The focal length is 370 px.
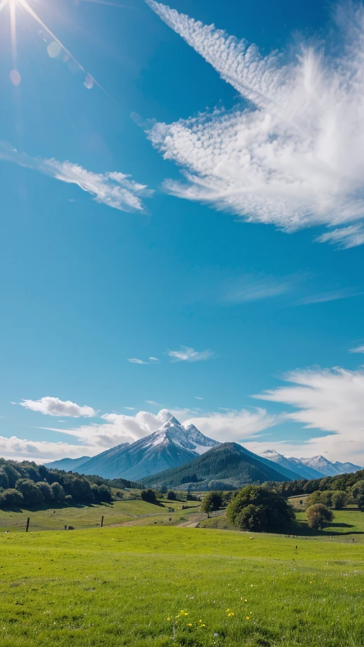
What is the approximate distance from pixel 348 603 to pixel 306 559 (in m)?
33.2

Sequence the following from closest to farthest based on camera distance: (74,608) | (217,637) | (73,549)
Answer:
(217,637), (74,608), (73,549)

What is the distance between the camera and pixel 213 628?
1076 cm

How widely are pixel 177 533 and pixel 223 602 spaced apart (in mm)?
70216

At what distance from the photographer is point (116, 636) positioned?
1070 centimetres

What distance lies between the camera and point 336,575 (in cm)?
2086

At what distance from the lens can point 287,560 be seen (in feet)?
125

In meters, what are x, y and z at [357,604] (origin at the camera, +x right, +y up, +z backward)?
(6.08, -9.80, -12.86)

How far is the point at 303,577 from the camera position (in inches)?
727

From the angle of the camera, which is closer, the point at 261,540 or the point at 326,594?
the point at 326,594

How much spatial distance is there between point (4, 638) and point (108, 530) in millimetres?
75018

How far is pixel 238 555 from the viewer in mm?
45179

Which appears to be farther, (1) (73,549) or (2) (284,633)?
(1) (73,549)

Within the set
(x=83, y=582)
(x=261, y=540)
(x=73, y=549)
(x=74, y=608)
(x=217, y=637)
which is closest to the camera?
(x=217, y=637)

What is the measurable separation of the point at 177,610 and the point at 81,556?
26.0 m

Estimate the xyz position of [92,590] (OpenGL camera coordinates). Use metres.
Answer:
(-4.04, -12.05, -16.54)

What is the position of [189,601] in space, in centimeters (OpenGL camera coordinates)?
(28, -1039, -1373)

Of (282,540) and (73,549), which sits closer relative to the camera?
(73,549)

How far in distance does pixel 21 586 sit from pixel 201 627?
11.2 meters

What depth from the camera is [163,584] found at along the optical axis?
1771 cm

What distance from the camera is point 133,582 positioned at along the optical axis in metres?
18.6

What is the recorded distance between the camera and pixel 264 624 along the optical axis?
1114cm

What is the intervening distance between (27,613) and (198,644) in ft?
21.5
